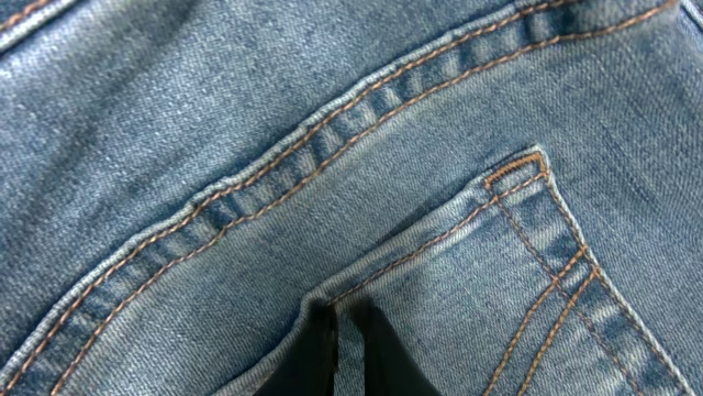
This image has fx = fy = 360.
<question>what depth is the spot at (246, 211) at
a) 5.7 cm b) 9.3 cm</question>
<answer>b</answer>
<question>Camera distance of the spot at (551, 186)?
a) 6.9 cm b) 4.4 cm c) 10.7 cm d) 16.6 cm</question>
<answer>c</answer>
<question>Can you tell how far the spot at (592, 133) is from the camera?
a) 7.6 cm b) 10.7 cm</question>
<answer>b</answer>
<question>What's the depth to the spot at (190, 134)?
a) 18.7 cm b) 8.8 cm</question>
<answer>b</answer>
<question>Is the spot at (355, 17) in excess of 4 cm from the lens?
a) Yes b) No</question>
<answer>a</answer>
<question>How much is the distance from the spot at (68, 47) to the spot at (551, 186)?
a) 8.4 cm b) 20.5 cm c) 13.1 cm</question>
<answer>c</answer>
